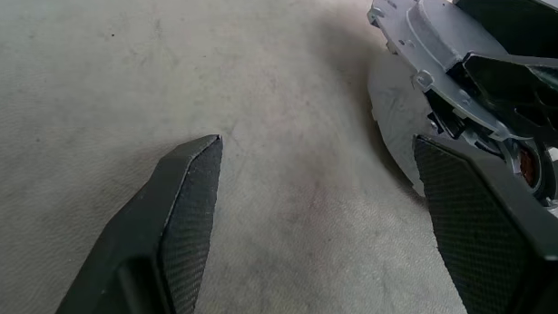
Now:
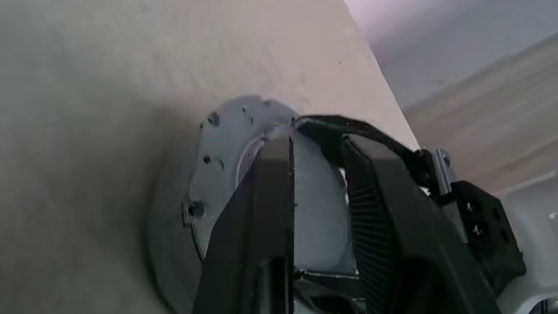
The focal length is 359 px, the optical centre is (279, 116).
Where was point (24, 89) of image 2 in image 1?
[289, 96]
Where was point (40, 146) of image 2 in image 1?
[310, 140]
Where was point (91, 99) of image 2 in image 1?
[330, 98]
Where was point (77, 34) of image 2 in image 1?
[306, 46]
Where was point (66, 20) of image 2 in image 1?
[297, 36]
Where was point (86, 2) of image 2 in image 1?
[304, 18]
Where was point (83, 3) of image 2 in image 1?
[302, 19]
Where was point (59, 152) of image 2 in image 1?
[323, 144]
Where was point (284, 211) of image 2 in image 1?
on the gripper
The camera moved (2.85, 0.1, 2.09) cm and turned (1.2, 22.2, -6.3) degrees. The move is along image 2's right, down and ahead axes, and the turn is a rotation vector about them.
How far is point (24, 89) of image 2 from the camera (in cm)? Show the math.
Match in image 1: (289, 96)
Lens distortion: small
Corrected for the turn = (289, 96) rotated by (-1.2, -22.2, 6.3) degrees = (146, 96)
Disparity in x = 146 − 24 = 122 px
Pixels from centre = 146 − 279 = -133 px
Depth = (focal length × move right − pixels from centre × move ahead) / disparity = (359 × 2.85 − (-133) × 2.09) / 122 = (1023.15 − (-277.97)) / 122 = 1301.12 / 122 = 10.7 cm
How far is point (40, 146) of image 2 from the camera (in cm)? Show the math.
Match in image 1: (310, 140)
Lens distortion: small
Corrected for the turn = (310, 140) rotated by (-1.2, -22.2, 6.3) degrees = (164, 144)
Disparity in x = 164 − 40 = 124 px
Pixels from centre = 164 − 279 = -115 px
Depth = (focal length × move right − pixels from centre × move ahead) / disparity = (359 × 2.85 − (-115) × 2.09) / 124 = (1023.15 − (-240.35)) / 124 = 1263.5 / 124 = 10.2 cm
